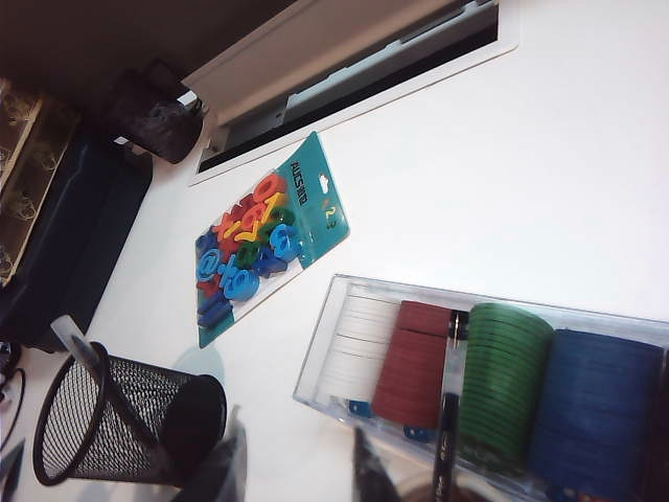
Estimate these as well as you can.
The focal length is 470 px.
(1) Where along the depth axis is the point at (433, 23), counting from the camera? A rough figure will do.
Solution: 39cm
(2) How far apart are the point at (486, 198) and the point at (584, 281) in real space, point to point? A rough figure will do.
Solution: 8cm
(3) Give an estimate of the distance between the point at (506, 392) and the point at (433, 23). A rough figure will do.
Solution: 31cm
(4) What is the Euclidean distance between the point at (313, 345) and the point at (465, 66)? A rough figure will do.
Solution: 22cm
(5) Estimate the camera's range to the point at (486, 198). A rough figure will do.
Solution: 28cm
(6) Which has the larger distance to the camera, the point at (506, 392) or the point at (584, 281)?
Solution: the point at (584, 281)
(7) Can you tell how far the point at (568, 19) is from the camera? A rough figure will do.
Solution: 30cm
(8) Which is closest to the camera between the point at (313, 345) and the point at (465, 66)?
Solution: the point at (313, 345)
